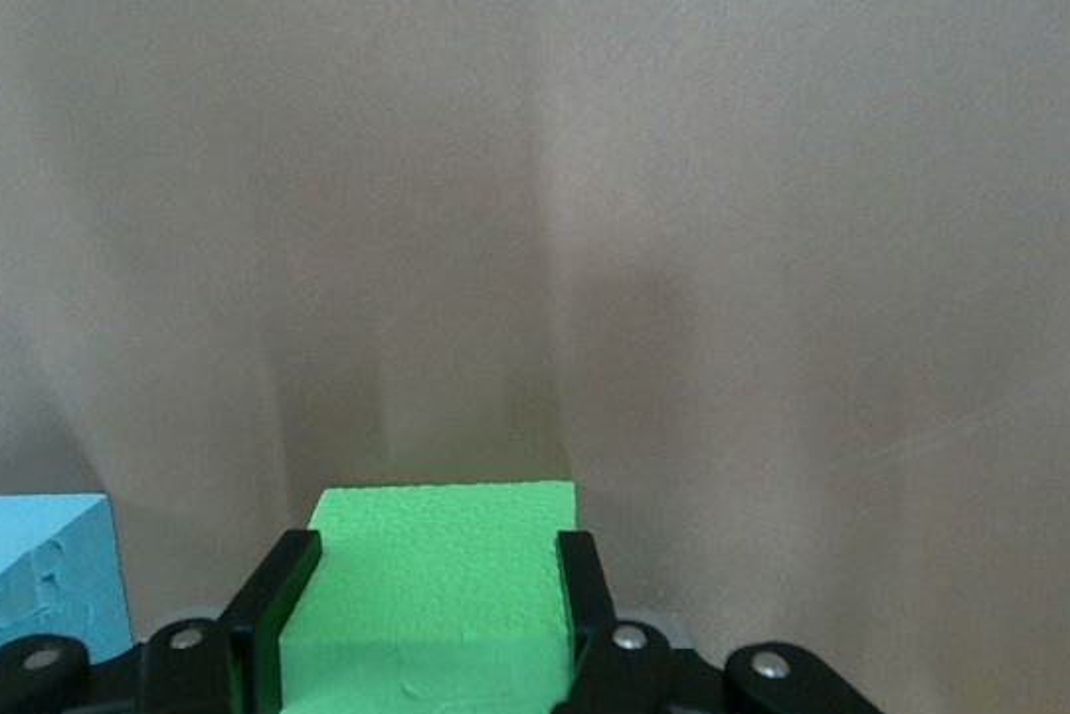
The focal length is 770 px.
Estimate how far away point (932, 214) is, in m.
0.163
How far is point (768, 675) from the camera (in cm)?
10.4
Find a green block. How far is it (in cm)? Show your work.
Pixel: (426, 635)
Edges: (285, 628), (566, 628)
Size in the image = 566 - 285 = 281 px
Physical size: about 4.7 cm
Depth = focal length * physical size / size in the image = 770 * 4.7 / 281 = 12.9 cm
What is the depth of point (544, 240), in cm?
17.1
